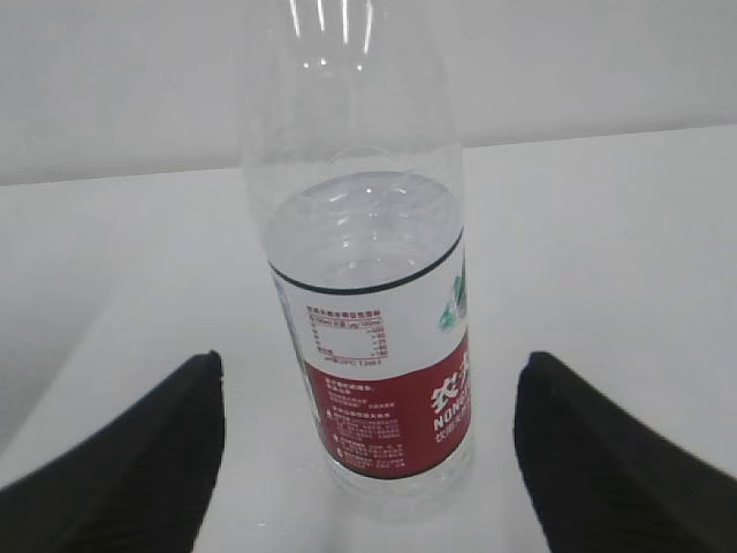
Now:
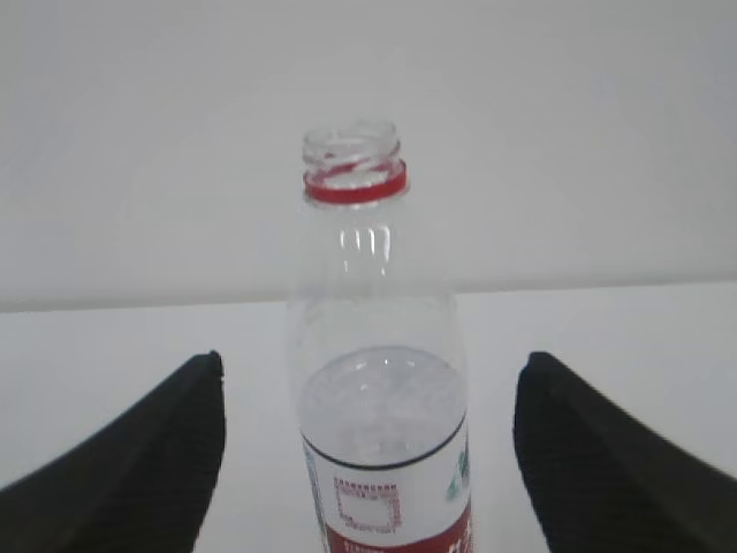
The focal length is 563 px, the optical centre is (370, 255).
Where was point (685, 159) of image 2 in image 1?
out of view
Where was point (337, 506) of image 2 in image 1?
[314, 338]
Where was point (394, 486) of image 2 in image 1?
[378, 313]
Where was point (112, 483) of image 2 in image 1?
on the gripper
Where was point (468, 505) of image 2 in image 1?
[465, 337]
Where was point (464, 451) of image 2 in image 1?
[460, 276]
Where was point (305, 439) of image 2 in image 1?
[274, 269]
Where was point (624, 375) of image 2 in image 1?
[635, 217]
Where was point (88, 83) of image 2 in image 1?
out of view
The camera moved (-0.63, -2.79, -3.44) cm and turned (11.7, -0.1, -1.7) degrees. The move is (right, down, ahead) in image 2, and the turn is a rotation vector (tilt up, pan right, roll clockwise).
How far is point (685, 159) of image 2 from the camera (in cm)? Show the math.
Same point in image 1: out of view, so can't triangulate
Depth by eye: about 44.8 cm
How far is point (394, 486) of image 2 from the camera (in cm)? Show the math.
Same point in image 1: (378, 313)
Lens distortion: small
With the camera's turn undone = (378, 313) rotated by (-11.7, 0.1, 1.7) degrees = (376, 434)
Parallax in y = 434 - 486 = -52 px
Pixels from centre = 434 - 255 = 179 px
Depth = (focal length * move down - pixels from centre * move ahead) / parallax = (563 * (-2.79) - 179 * (-3.44)) / (-52) = (-1570.77 - (-615.76)) / (-52) = -955.01 / (-52) = 18.4 cm
